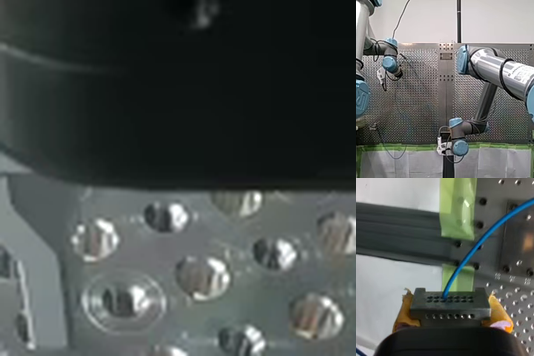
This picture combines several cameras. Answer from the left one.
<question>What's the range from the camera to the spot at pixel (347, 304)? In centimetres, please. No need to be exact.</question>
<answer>18 cm</answer>
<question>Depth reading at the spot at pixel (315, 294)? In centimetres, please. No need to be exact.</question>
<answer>18 cm</answer>
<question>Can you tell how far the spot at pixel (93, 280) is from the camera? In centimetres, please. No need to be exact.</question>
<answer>18 cm</answer>
